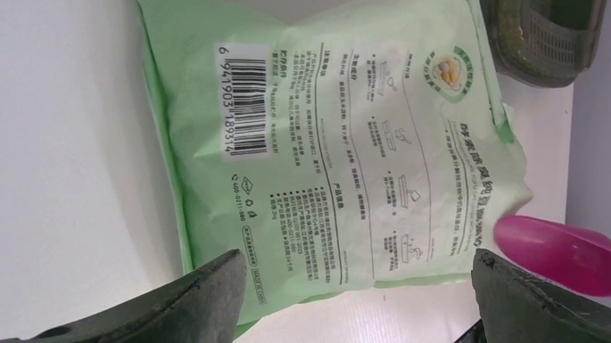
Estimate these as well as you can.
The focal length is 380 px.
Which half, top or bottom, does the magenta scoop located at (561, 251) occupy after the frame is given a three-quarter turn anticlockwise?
Bottom.
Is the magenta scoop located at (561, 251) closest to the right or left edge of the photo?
Right.
